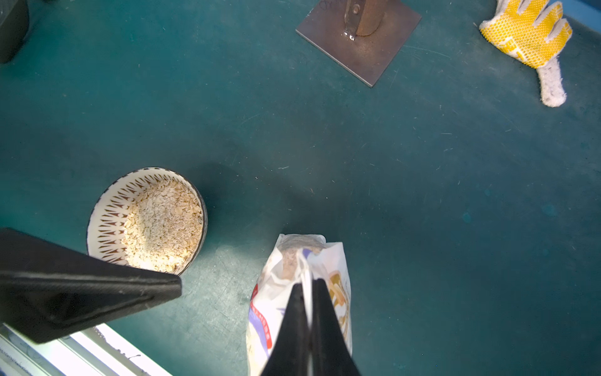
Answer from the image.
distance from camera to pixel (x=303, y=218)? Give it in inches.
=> About 10.9 in.
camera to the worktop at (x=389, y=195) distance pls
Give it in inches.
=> I'd say 11.3 in.
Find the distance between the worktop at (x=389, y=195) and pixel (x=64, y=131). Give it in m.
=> Looks like 0.449 m.
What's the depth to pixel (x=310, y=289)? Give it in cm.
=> The camera is 9.1 cm from pixel (x=310, y=289).
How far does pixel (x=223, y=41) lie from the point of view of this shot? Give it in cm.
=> It's roughly 31.9 cm from the lens.
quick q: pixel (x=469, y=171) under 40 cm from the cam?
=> yes
